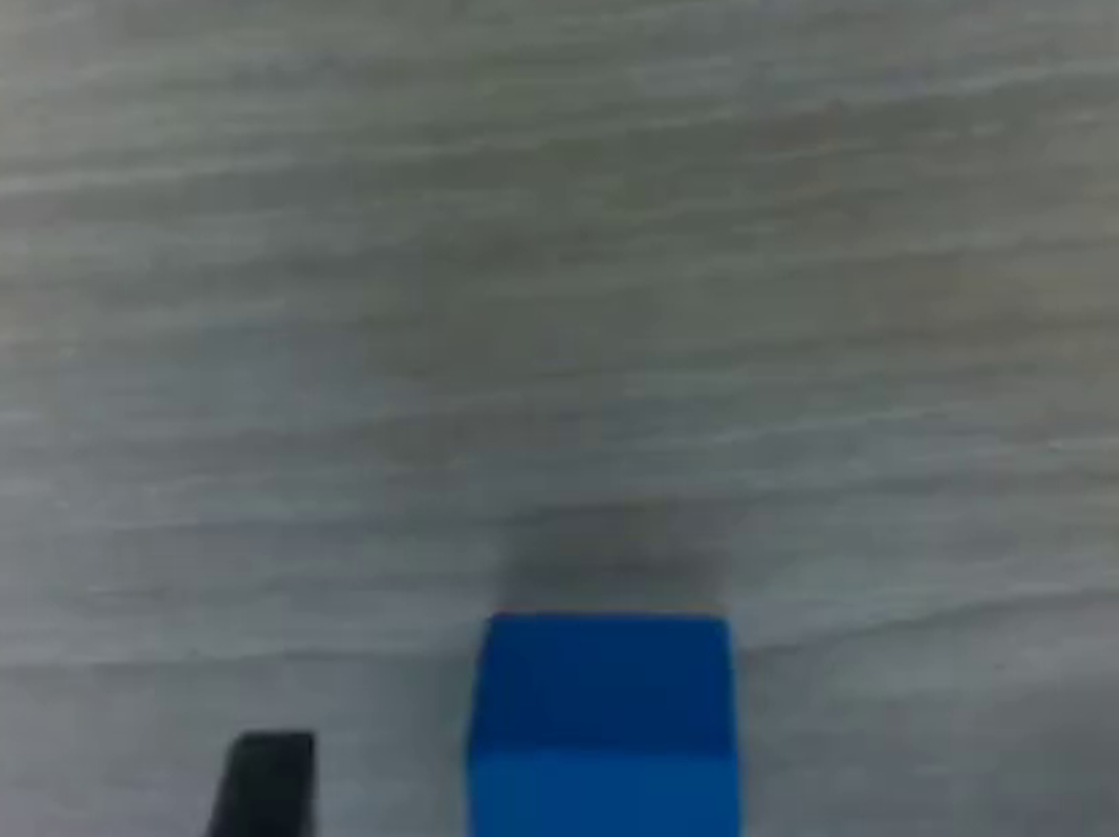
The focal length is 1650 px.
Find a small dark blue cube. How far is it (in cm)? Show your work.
Location: (605, 724)
Edge pixels: (470, 727), (735, 727)
Size in the image = 735 − 470 = 265 px
True size ≈ 2.5 cm
Depth = focal length × true size ÷ size in the image = 1650 × 2.5 ÷ 265 = 15.6 cm
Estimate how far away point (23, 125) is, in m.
0.172
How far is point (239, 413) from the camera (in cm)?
17.7
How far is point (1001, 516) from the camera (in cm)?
16.8
